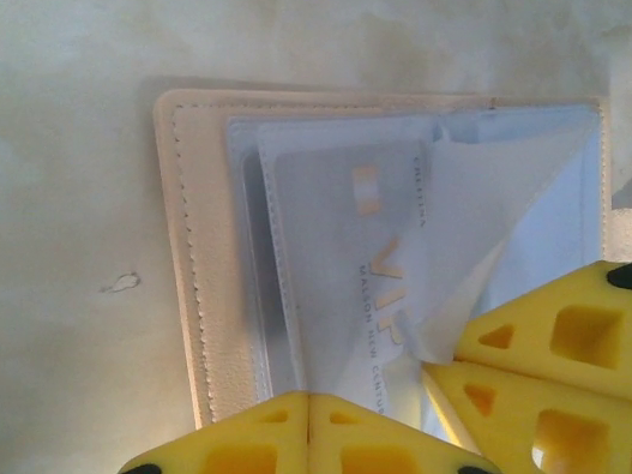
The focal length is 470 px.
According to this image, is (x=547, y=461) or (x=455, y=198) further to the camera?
(x=455, y=198)

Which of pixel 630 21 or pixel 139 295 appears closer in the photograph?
pixel 139 295

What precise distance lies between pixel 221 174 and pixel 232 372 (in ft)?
0.147

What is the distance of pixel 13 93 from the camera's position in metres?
0.083

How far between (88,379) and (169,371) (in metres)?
0.016

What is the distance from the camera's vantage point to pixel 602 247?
7.33 inches

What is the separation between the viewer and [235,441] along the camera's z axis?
7.1 centimetres

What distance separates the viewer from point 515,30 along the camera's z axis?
152mm

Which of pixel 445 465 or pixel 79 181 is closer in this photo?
pixel 445 465

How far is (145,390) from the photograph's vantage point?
98mm

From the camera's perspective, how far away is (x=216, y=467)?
6.9cm

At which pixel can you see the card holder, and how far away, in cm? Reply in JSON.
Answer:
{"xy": [187, 255], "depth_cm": 10.1}

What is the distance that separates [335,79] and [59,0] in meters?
0.062

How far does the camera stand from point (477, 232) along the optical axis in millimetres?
143

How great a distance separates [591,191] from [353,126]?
112 millimetres

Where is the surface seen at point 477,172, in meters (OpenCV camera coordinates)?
(0.049, -0.019, 0.143)

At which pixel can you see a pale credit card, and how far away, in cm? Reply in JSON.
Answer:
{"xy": [337, 265], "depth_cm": 11.7}

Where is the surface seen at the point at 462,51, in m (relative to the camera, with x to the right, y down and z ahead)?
(0.043, -0.055, 0.140)

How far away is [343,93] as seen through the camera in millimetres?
120
